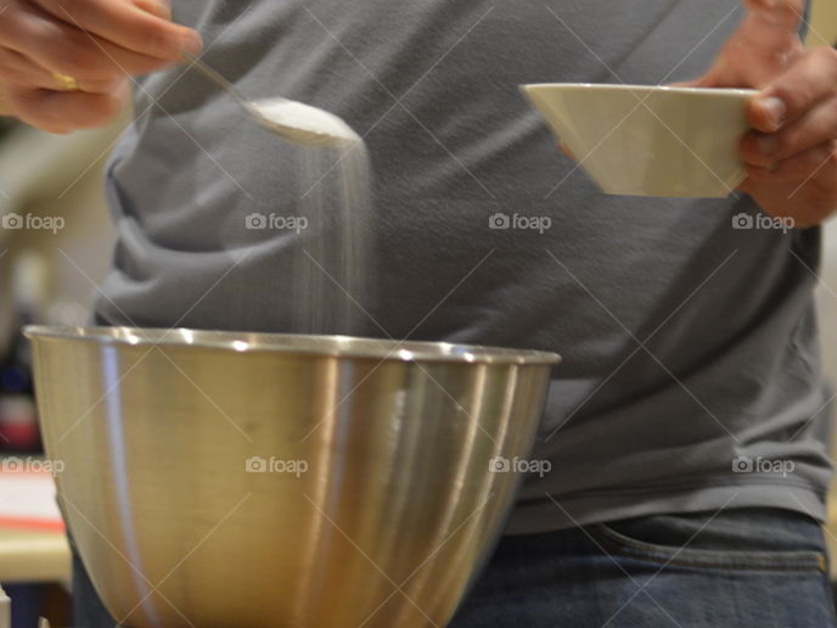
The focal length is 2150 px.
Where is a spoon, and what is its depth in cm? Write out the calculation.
Pixel: (285, 115)
Opposite edges: (180, 59), (358, 141)
Apparent size = sqrt((358 - 180)^2 + (141 - 59)^2) = 196 px
Real size ≈ 9.6 cm
Depth = focal length * real size / apparent size = 2150 * 9.6 / 196 = 105.3 cm
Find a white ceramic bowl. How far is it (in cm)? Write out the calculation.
Pixel: (650, 134)
Opposite edges: (523, 93), (737, 151)
Apparent size = sqrt((737 - 523)^2 + (151 - 93)^2) = 222 px
Real size ≈ 10.3 cm
Depth = focal length * real size / apparent size = 2150 * 10.3 / 222 = 99.8 cm
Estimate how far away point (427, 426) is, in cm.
85.9
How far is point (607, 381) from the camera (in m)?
1.102
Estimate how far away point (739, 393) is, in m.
1.127
